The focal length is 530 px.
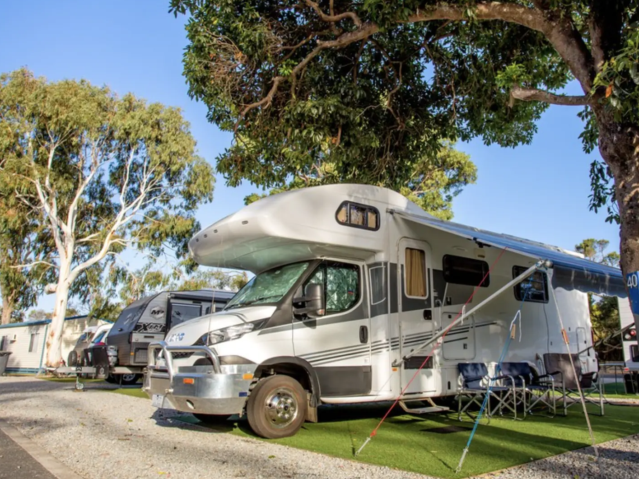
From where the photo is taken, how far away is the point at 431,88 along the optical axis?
10.0 m

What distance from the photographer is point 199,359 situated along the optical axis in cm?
632

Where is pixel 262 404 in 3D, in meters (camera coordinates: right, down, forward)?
(-0.65, 1.92, 6.27)

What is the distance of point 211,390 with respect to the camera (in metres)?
6.01

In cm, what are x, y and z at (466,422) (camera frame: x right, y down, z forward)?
(216, 268, 762)

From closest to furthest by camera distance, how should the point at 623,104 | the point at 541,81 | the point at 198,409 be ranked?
the point at 623,104 → the point at 198,409 → the point at 541,81

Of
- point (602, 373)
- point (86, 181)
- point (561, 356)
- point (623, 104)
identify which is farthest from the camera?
point (86, 181)

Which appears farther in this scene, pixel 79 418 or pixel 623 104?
pixel 79 418

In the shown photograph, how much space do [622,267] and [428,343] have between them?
2.70 meters

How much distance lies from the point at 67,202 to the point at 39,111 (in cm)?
410

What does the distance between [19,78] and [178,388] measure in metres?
23.9

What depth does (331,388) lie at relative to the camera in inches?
266

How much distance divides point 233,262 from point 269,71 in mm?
3628

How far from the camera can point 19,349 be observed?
99.4 ft

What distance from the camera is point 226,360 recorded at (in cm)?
612

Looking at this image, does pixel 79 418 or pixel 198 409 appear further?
pixel 79 418

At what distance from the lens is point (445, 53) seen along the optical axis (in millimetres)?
9664

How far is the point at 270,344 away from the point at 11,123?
75.6 ft

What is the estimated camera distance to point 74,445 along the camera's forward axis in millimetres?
6232

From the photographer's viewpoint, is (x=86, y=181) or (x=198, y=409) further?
(x=86, y=181)

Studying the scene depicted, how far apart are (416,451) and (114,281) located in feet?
81.5

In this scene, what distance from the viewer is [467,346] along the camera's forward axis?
7.90 m

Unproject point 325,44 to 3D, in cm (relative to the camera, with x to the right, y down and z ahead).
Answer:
(11, -303, 823)
